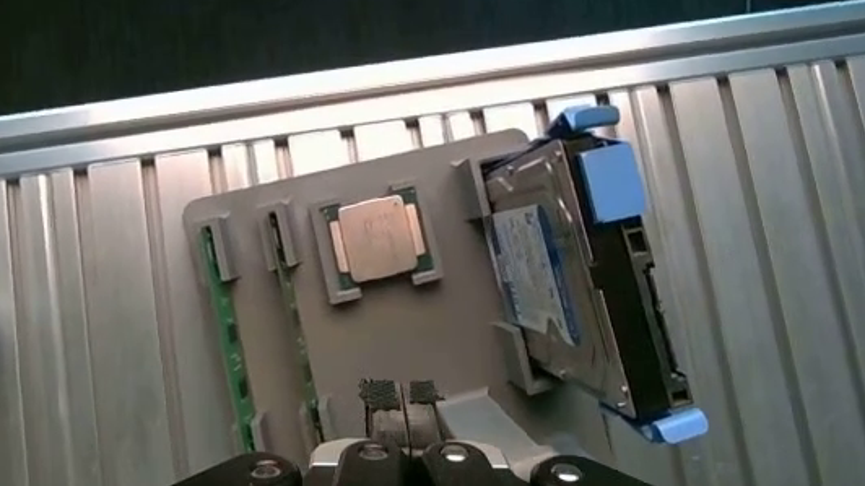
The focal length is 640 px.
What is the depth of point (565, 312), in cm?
26.2
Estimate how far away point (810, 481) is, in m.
0.37
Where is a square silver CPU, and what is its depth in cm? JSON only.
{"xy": [378, 239], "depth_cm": 35.7}
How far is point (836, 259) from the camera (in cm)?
39.1
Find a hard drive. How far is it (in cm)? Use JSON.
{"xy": [566, 273], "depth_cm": 25.2}
